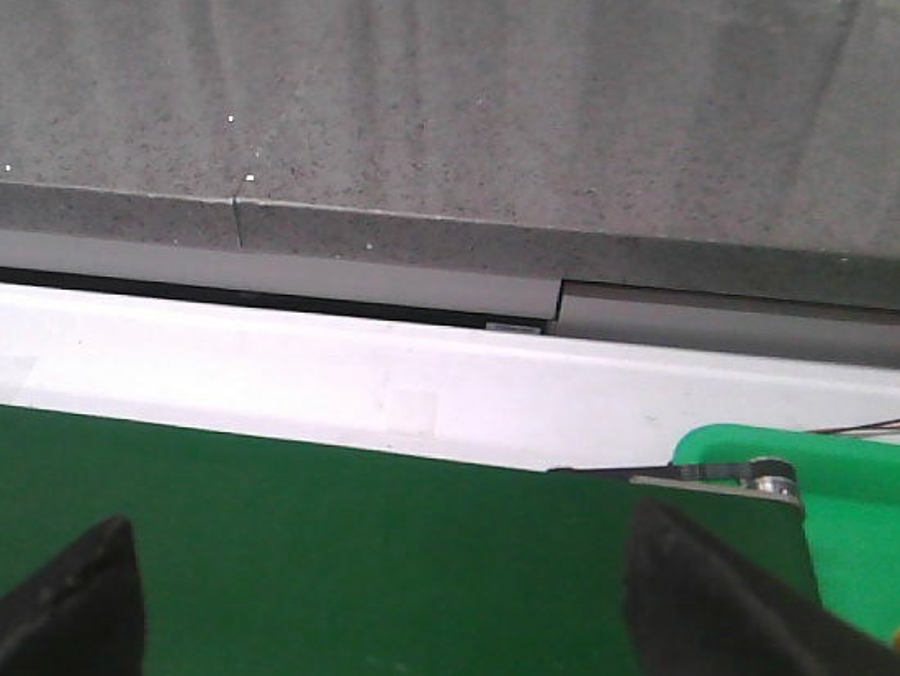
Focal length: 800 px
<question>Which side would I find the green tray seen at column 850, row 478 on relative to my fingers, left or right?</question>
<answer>To grasp the green tray seen at column 850, row 478, the jaws have to slide right.</answer>
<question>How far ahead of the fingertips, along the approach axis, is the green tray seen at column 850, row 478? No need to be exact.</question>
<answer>The forward distance from the fingertips along the gripper's axis to the green tray seen at column 850, row 478 is 287 mm.</answer>
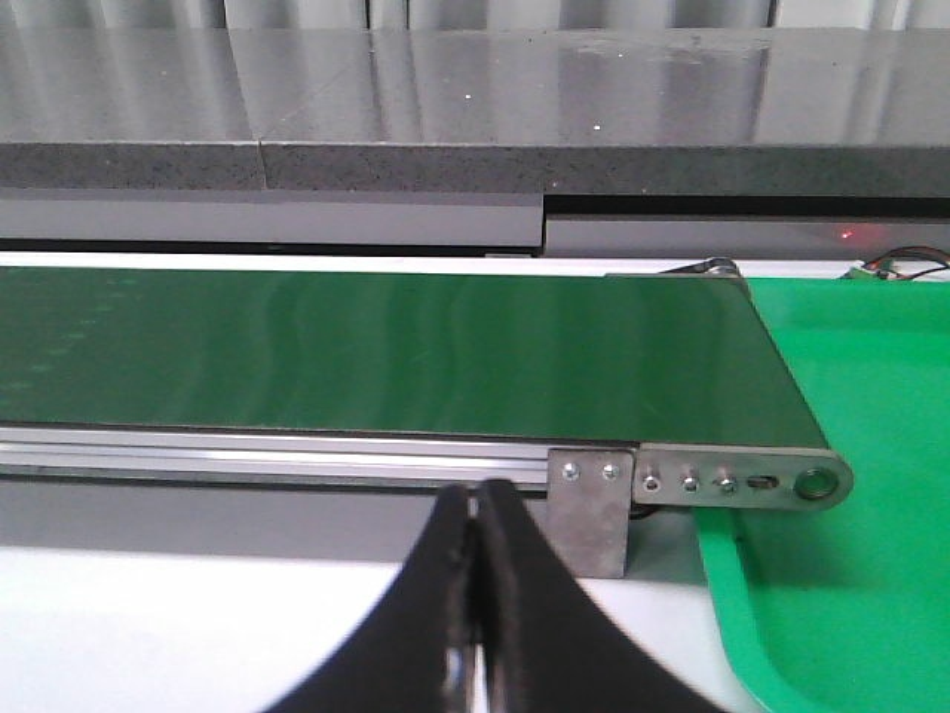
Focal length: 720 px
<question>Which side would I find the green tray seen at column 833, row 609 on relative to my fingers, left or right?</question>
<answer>To grasp the green tray seen at column 833, row 609, the jaws have to slide right.</answer>
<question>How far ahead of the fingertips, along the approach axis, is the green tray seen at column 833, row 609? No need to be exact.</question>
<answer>The forward distance from the fingertips along the gripper's axis to the green tray seen at column 833, row 609 is 136 mm.</answer>
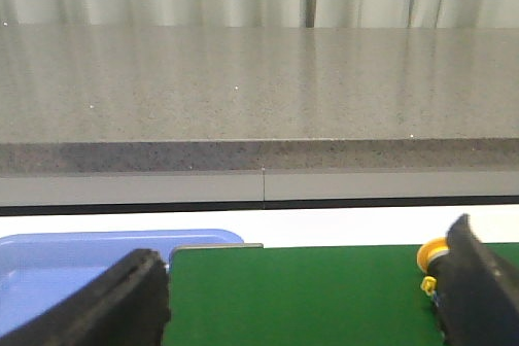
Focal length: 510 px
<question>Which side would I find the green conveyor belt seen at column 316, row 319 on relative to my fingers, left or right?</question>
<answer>To grasp the green conveyor belt seen at column 316, row 319, the jaws have to slide right.</answer>
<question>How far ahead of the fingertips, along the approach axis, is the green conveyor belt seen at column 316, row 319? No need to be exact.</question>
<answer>The forward distance from the fingertips along the gripper's axis to the green conveyor belt seen at column 316, row 319 is 202 mm.</answer>
